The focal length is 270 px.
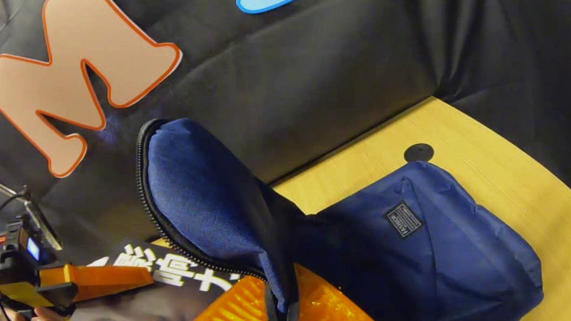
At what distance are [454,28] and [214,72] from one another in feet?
1.34

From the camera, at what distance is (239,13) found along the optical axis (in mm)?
287

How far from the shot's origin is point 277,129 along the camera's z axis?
421mm

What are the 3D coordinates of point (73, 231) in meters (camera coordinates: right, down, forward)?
(-0.535, 0.204, 0.457)

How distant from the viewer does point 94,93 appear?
29.2 centimetres

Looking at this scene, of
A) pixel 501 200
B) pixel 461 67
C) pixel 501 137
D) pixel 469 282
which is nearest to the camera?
pixel 469 282

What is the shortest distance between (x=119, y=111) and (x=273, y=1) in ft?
0.95

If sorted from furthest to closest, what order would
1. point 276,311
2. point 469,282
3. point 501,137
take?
point 501,137, point 469,282, point 276,311

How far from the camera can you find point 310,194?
1.462 ft

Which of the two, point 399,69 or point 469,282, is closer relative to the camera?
point 469,282

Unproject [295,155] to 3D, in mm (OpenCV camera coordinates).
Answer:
(19, -10, 468)

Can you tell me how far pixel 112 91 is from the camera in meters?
0.30

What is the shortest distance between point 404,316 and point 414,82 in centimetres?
42.2

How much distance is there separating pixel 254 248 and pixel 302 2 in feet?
1.13

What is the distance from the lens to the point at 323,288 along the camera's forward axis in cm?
11.0

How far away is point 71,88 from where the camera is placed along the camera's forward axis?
27.1cm

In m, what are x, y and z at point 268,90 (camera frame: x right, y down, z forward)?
(-0.026, -0.120, 0.371)

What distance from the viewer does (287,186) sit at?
0.49 meters

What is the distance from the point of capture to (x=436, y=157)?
1.161ft

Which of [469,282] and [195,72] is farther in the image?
[195,72]

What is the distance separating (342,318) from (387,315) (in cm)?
15.0

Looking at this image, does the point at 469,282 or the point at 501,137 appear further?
the point at 501,137

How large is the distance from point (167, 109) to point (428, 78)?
45.8 cm
